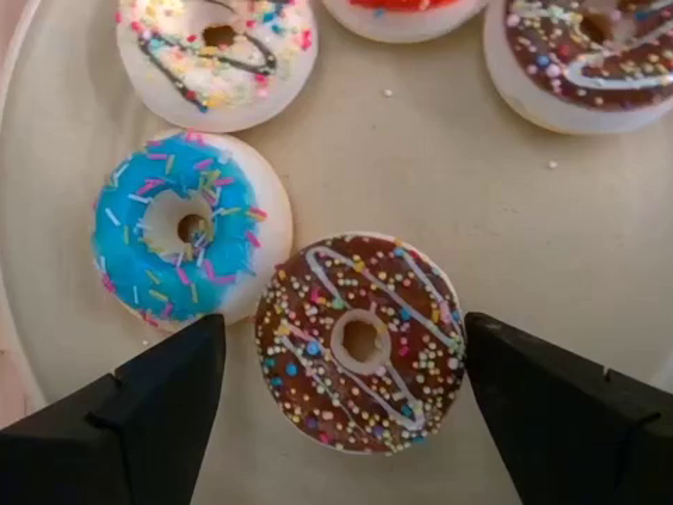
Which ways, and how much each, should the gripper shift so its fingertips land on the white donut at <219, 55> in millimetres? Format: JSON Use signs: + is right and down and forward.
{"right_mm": -32, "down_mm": -62, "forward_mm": 24}

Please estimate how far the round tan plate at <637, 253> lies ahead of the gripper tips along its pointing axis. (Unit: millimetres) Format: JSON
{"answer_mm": 7}

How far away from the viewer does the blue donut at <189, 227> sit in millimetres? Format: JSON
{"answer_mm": 112}

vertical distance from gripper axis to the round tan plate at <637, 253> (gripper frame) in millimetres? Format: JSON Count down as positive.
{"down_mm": -18}

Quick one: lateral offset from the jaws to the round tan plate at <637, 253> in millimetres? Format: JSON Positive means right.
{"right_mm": 69}

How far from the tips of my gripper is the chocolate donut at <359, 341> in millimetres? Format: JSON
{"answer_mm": 10}

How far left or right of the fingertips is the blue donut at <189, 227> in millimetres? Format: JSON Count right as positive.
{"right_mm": -39}

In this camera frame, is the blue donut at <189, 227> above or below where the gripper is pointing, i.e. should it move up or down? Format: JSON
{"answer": "up"}

